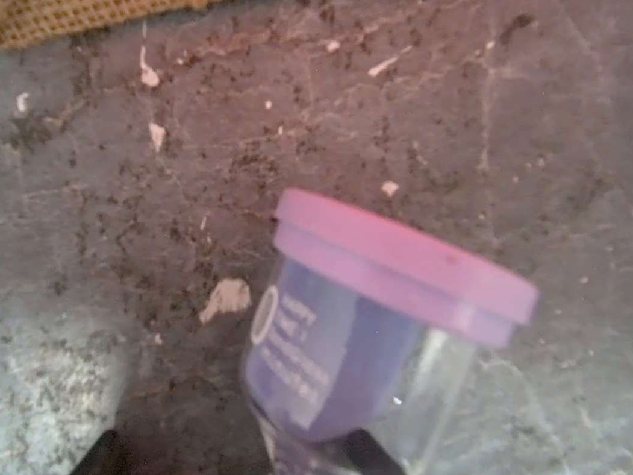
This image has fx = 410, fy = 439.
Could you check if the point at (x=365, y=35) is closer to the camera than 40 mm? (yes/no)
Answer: No
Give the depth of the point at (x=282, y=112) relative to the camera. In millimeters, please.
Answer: Around 91 mm
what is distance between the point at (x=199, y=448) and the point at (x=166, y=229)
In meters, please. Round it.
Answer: Around 0.05 m
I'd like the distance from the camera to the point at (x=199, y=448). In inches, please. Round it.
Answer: Around 4 in
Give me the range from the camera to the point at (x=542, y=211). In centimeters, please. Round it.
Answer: Around 11 cm
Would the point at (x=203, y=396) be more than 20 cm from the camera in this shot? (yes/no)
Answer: No
